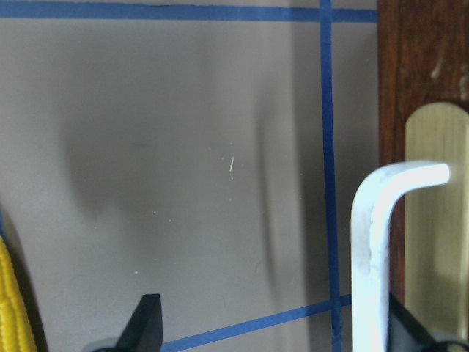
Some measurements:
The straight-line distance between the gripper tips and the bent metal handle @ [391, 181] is 8 cm.
